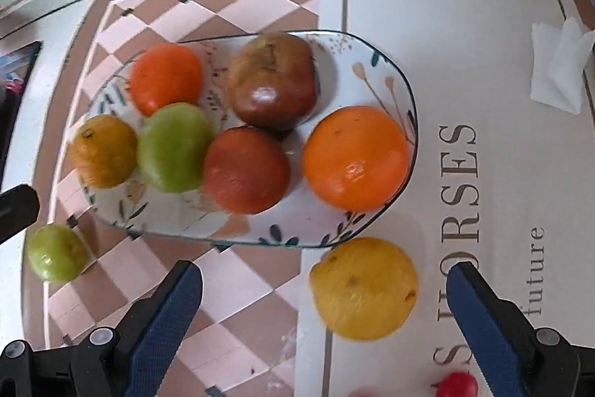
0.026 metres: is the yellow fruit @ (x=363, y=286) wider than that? Yes
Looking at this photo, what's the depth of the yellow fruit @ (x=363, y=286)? ~0.168 metres
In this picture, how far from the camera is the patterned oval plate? ~0.246 metres
